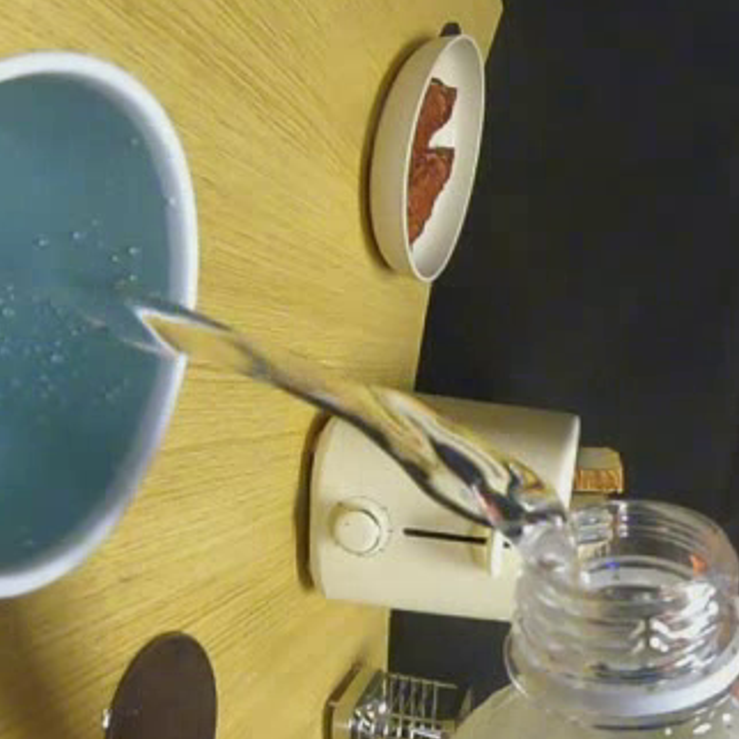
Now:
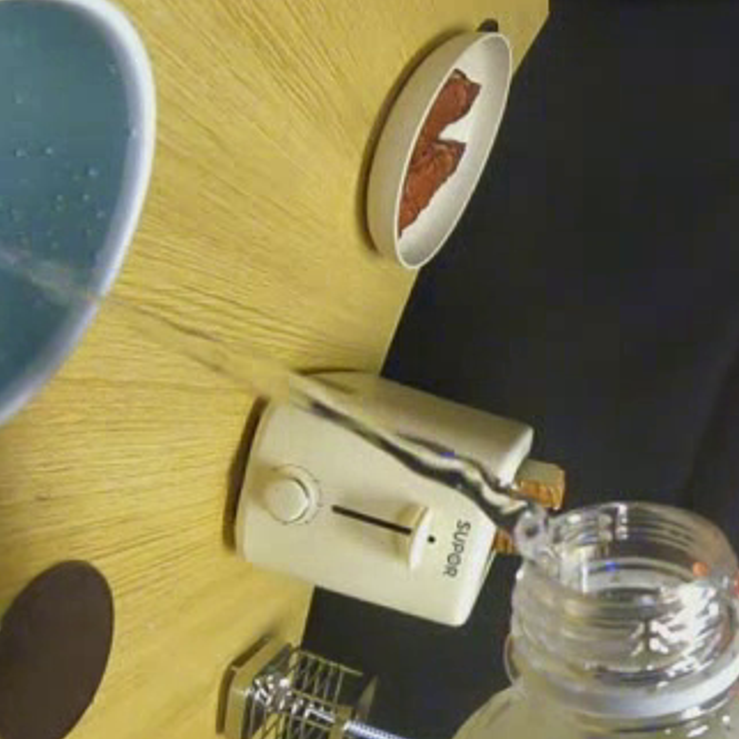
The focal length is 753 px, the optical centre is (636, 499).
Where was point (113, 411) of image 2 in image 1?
[174, 476]
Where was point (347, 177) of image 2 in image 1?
[348, 201]
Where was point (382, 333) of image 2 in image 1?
[409, 349]
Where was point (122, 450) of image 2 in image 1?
[191, 516]
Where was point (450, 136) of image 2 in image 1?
[438, 143]
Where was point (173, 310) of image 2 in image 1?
[209, 368]
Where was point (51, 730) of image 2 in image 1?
out of view
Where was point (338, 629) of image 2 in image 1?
[422, 647]
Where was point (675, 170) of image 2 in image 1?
[661, 138]
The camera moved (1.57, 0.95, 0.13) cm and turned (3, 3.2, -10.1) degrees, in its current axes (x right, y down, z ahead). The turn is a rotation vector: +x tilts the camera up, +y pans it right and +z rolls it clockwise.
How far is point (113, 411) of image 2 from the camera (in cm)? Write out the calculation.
In image 1: (174, 476)
Lens distortion: too large to triangulate
Estimated depth ≈ 24.0 cm
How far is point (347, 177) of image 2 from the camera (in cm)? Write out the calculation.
In image 1: (348, 201)
Lens distortion: too large to triangulate
Estimated depth ≈ 37.4 cm
